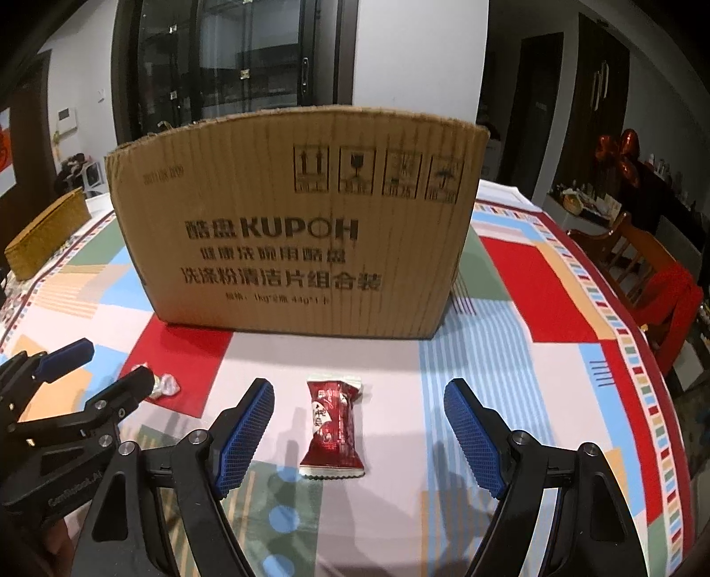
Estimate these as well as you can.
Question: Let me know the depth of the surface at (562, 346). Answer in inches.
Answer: Approx. 7.9 inches.

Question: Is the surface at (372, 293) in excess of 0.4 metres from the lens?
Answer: Nope.

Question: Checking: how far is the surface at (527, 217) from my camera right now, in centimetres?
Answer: Approx. 42.1 centimetres.

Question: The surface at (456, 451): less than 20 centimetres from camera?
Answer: Yep.

